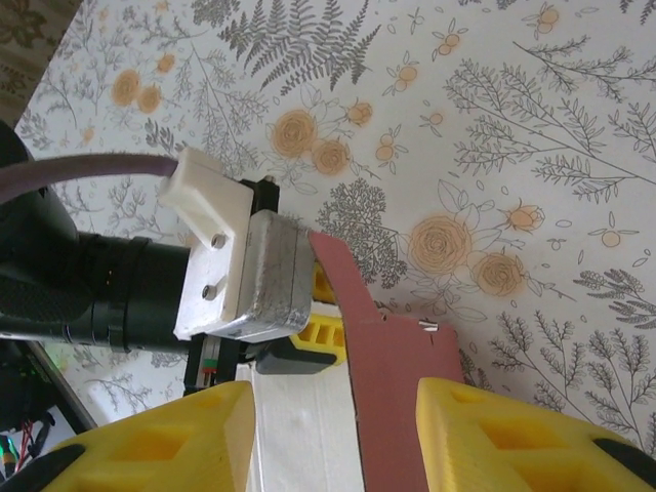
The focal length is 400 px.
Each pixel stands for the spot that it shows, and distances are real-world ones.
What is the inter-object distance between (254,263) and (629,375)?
21.8 centimetres

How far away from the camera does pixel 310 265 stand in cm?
14.2

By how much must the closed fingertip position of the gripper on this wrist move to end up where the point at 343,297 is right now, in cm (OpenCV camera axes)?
(0.3, -1.7, 4.8)

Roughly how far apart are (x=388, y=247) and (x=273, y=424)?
15.8 cm

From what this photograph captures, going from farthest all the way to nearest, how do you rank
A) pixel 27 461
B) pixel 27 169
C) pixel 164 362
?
1. pixel 27 461
2. pixel 164 362
3. pixel 27 169

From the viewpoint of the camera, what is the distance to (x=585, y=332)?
0.751 ft

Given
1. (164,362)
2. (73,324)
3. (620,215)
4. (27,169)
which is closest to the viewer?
(27,169)

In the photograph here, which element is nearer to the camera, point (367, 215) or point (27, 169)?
point (27, 169)

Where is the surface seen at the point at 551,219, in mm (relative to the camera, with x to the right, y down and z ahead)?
(135, -16, 243)

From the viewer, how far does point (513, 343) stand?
243 mm

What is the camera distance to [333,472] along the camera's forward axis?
275 millimetres

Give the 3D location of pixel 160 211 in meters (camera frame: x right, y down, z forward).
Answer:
(-0.159, -0.032, 0.371)

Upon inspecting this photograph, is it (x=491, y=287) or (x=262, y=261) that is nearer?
(x=262, y=261)

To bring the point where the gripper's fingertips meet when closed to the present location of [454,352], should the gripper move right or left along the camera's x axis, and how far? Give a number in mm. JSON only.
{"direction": "right", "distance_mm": 73}

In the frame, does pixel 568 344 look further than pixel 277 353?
Yes

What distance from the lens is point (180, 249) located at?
0.683 ft

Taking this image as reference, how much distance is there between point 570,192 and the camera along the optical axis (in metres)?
0.241

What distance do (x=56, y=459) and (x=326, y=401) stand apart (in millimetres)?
241

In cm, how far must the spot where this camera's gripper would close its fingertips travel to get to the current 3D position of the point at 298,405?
21.6

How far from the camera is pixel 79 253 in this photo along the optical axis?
0.591ft

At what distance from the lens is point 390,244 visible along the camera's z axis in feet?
0.923

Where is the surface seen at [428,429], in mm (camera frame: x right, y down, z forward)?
(21, 39, 85)

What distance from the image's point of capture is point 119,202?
0.395 metres

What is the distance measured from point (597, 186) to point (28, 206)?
0.918 ft

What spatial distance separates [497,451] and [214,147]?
343mm

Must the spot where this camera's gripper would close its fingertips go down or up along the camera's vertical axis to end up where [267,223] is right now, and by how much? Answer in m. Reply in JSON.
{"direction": "up", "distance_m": 0.043}

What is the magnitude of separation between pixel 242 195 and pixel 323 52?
0.229 m
